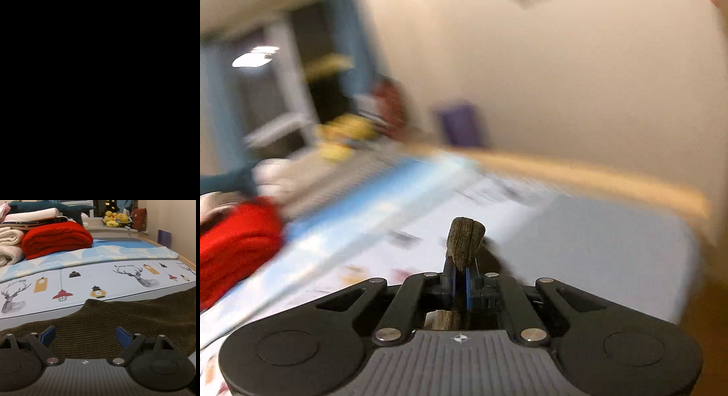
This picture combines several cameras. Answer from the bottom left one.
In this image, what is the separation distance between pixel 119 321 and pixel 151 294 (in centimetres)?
22.4

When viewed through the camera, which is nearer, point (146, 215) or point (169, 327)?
point (169, 327)

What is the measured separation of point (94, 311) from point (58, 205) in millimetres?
1015

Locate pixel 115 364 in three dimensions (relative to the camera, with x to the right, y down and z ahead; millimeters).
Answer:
(11, 38, 57)

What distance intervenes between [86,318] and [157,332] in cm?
20.4

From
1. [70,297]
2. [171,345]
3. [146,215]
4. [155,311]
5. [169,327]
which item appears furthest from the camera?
[146,215]

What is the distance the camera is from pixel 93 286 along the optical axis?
18.39 inches

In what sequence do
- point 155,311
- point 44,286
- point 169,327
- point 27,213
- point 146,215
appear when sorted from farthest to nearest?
point 146,215 → point 27,213 → point 44,286 → point 155,311 → point 169,327

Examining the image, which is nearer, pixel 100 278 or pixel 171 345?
pixel 171 345

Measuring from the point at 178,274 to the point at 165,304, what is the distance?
42.1cm

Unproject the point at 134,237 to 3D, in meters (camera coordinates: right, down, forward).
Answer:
(0.553, -0.879, 1.399)

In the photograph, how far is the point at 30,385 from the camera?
33mm

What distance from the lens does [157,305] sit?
35.2cm

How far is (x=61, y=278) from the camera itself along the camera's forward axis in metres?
0.518

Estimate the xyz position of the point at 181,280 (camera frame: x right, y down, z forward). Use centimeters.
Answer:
(52.5, -11.2, 55.0)

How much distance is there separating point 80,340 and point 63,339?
4.1 cm

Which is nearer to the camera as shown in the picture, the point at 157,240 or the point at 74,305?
the point at 74,305

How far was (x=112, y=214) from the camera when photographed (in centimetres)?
128.8

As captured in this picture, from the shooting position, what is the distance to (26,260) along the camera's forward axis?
74.1 centimetres

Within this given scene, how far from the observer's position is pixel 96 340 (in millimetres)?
261

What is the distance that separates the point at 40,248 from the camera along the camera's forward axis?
2.423 feet

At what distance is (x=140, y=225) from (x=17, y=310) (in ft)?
5.559

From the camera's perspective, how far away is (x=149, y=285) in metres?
0.487
